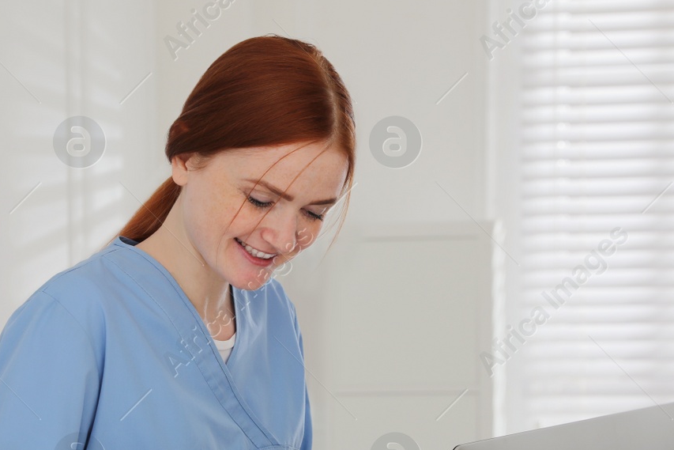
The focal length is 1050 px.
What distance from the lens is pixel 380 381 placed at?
10.4 feet

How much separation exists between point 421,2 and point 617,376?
1488mm

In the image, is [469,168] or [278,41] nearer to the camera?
[278,41]

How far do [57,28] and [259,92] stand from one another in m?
1.75

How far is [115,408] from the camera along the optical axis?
1227mm

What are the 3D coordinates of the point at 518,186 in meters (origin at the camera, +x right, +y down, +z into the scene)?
(0.64, -0.13, 3.85)

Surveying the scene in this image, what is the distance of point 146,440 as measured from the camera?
1247mm

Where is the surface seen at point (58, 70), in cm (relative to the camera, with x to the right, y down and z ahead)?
(-77, -43, 288)

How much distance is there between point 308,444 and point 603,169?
2.55m

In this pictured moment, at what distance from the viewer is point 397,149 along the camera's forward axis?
148 inches

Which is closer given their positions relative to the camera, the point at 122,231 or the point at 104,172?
the point at 122,231

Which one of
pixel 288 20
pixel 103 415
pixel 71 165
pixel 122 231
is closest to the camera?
pixel 103 415

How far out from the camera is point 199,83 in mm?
1378

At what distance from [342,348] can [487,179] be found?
94 cm

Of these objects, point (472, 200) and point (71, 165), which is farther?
point (472, 200)

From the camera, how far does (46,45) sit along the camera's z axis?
2805 mm

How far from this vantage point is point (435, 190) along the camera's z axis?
12.4ft

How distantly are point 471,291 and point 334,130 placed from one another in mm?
1910

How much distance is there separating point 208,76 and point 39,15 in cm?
155

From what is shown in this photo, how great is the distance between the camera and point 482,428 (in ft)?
10.5

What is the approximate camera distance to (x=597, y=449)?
1.26 meters

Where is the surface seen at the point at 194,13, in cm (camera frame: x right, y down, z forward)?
(-52, -76, 382)

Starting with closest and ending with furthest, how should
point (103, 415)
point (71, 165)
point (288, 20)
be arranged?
point (103, 415) < point (71, 165) < point (288, 20)
